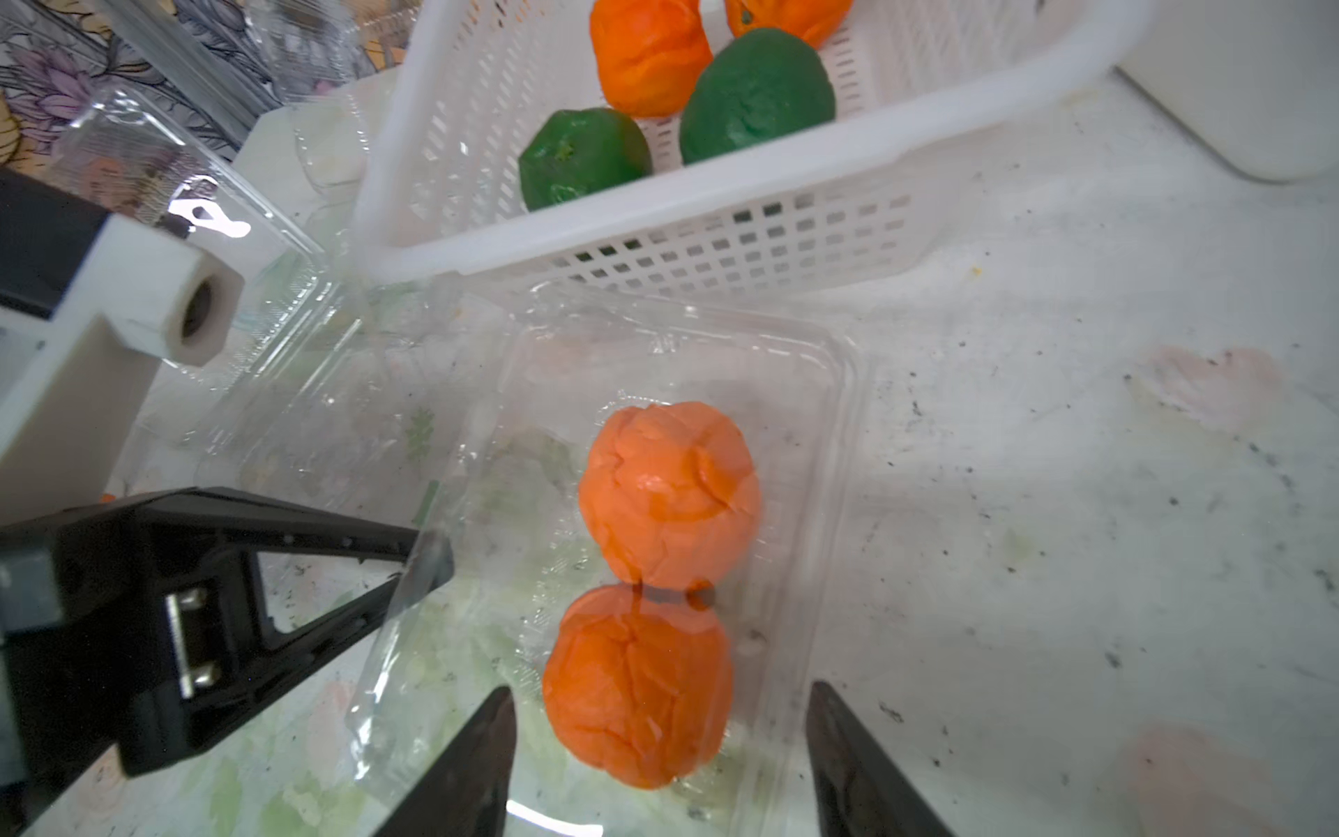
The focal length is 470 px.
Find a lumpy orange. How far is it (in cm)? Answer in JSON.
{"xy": [671, 498], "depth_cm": 15.3}
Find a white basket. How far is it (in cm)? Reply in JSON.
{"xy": [811, 210], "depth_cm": 16.4}
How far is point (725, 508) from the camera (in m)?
0.156
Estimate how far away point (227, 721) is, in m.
0.135
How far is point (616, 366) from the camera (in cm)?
25.2
